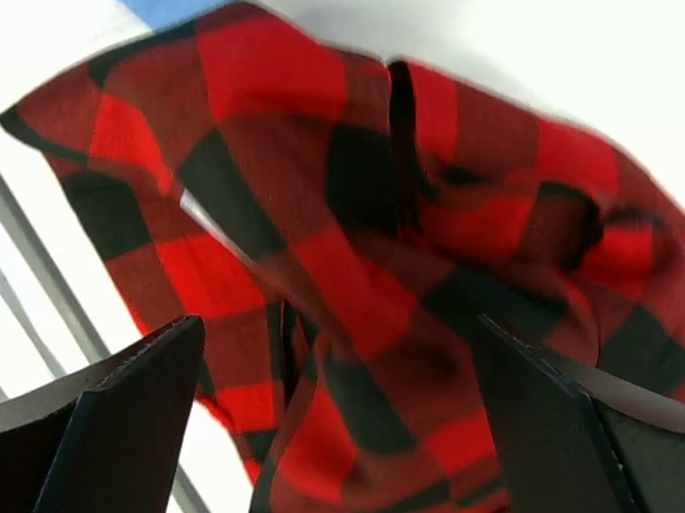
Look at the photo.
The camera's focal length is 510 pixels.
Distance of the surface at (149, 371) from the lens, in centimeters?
About 10.9cm from the camera.
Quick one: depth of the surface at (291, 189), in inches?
Maybe 5.1in.
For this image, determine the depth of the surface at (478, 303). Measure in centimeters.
Somewhere near 15.9cm.
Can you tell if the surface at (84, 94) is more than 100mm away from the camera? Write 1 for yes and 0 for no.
1
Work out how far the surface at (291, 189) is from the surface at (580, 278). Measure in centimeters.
My estimate is 10.6cm.
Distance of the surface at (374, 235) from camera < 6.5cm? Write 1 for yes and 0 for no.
0
